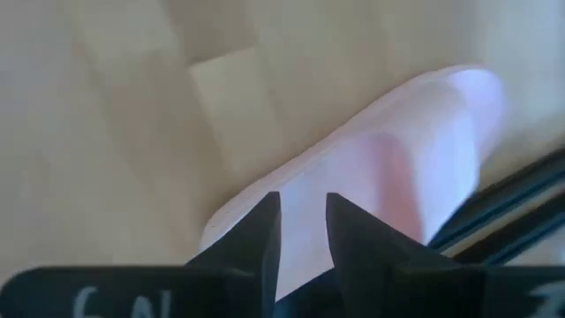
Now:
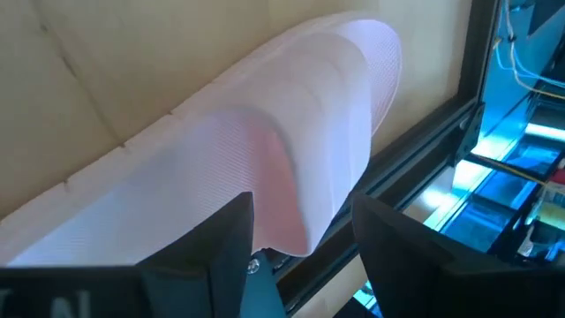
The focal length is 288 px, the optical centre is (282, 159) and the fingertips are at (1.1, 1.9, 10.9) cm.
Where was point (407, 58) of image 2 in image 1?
[516, 102]
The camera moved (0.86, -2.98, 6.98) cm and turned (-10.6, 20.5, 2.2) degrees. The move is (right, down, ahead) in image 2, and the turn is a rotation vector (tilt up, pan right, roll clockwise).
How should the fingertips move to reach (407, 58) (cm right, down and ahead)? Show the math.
Match in image 1: (516, 102)
Lens distortion: small, but there's too little parallax to triangulate reliably
Depth: about 25.3 cm
Right of the camera = (x - centre x) * depth / focal length = (407 - 282) * 25.3 / 288 = 11.0 cm
Down from the camera = (y - centre y) * depth / focal length = (58 - 159) * 25.3 / 288 = -8.9 cm
Offset = (right, down, depth) - fingertips = (11.0, -8.9, 25.3) - (1.1, 1.9, 10.9) = (9.9, -10.8, 14.4) cm
Between the fingers? no
